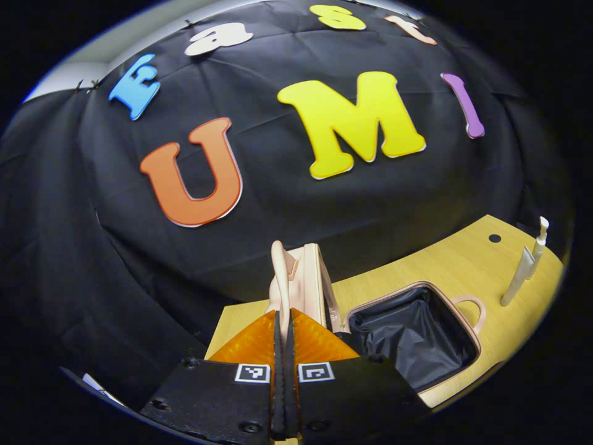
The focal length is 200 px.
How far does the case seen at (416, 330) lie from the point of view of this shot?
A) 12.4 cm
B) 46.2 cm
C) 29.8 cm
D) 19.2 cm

C)

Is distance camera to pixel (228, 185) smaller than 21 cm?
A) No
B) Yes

A)

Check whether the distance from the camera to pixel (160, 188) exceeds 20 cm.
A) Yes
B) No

A)

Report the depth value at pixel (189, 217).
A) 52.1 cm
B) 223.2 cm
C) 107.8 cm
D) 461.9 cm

A)

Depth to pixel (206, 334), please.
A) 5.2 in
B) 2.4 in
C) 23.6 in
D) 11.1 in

C)

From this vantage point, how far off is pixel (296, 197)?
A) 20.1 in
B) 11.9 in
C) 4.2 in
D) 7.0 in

A)

